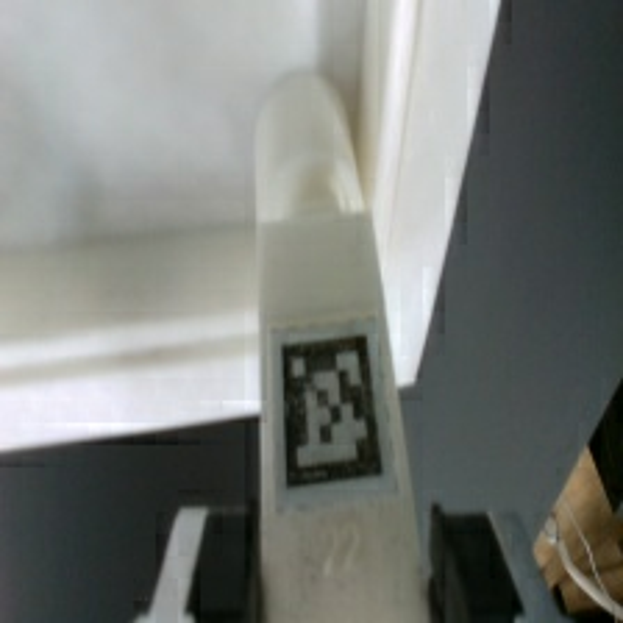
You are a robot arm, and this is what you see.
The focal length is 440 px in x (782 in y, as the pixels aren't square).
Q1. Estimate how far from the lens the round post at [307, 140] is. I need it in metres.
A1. 0.131 metres.

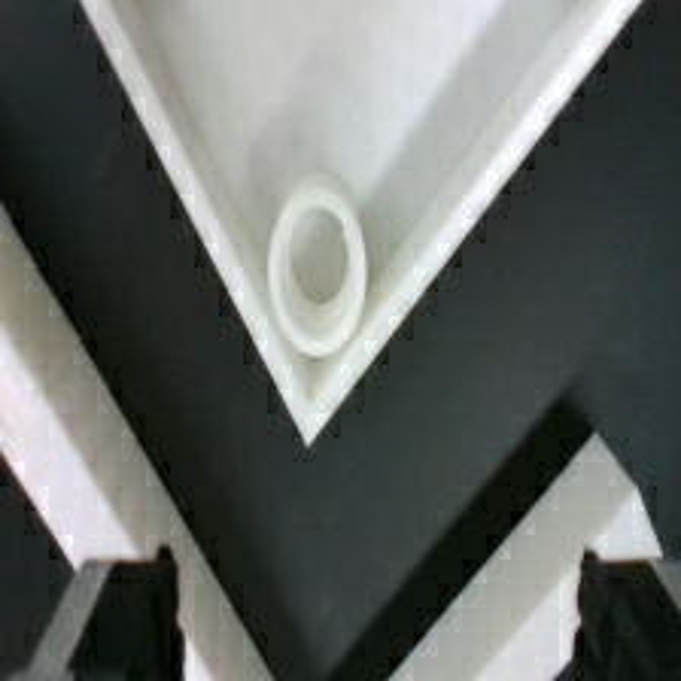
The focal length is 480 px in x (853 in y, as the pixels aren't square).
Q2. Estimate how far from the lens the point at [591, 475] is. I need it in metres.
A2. 0.190 metres.

